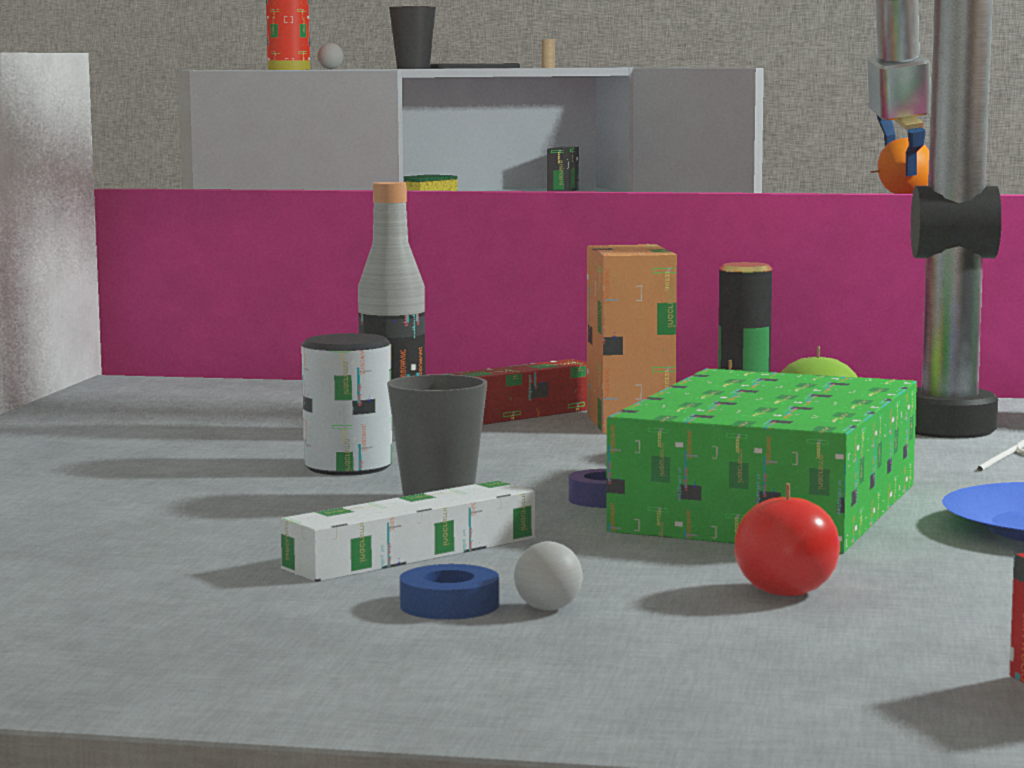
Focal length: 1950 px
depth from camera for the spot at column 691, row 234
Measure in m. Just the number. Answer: 2.05
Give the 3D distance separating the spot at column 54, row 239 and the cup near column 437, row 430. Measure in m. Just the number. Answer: 0.71
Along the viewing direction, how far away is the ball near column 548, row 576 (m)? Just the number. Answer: 1.20
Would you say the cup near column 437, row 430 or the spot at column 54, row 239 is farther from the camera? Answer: spot at column 54, row 239
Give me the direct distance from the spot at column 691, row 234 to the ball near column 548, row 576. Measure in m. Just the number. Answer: 0.91
